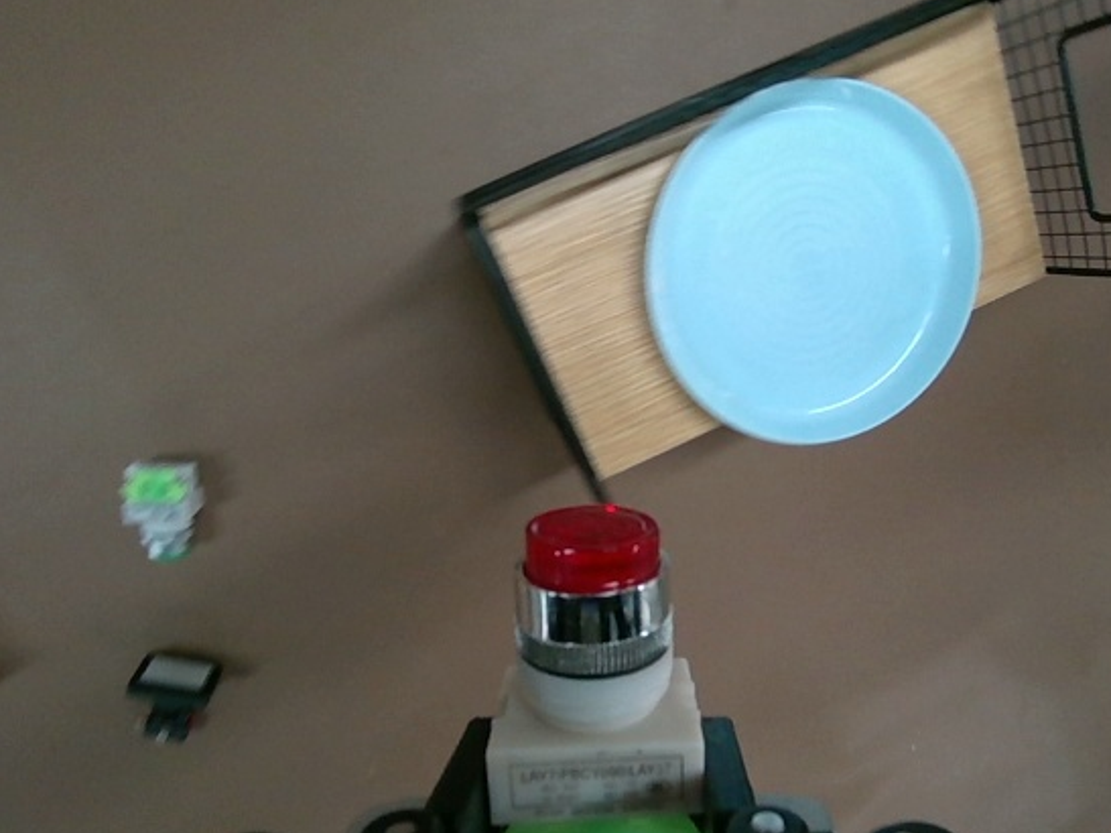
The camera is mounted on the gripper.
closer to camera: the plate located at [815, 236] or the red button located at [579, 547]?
red button
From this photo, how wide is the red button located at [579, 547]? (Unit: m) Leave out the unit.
0.022
